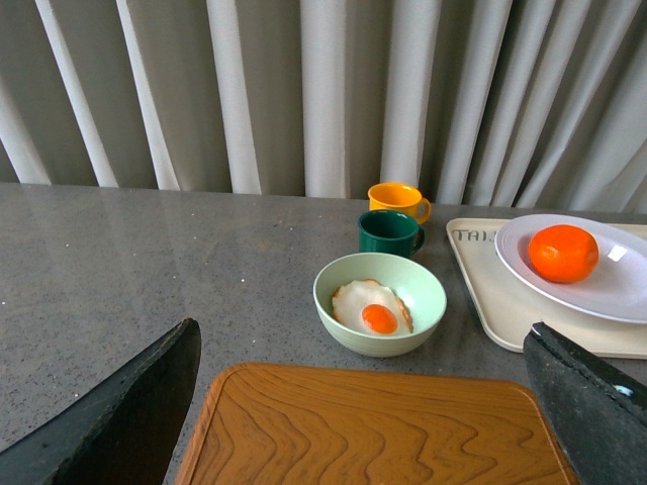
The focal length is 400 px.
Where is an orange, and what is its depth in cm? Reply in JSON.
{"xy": [562, 252], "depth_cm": 47.1}
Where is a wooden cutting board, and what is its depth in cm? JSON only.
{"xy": [277, 423], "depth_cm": 31.9}
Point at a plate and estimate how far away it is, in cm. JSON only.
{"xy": [612, 293], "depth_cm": 48.2}
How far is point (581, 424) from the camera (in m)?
0.08
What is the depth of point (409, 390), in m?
0.35
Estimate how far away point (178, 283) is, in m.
0.49
